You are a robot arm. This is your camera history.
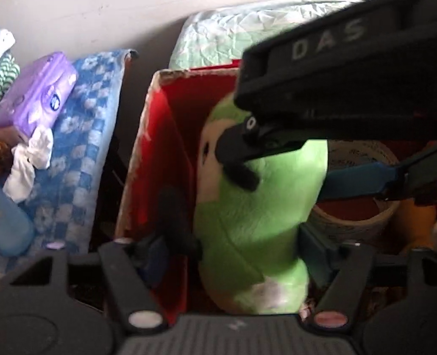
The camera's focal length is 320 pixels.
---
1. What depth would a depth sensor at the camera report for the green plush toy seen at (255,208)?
14.0 cm
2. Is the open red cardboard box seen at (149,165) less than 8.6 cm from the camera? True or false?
false
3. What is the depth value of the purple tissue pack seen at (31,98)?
37.4 cm
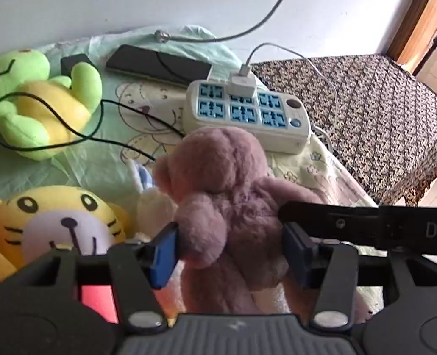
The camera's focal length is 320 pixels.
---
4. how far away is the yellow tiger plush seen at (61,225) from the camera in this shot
20.7 cm
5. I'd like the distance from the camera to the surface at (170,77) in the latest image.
46.6 cm
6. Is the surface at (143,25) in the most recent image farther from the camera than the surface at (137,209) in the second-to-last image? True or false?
true
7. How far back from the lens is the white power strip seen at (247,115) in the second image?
40.3 cm
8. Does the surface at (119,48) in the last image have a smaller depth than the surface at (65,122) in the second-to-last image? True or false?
false
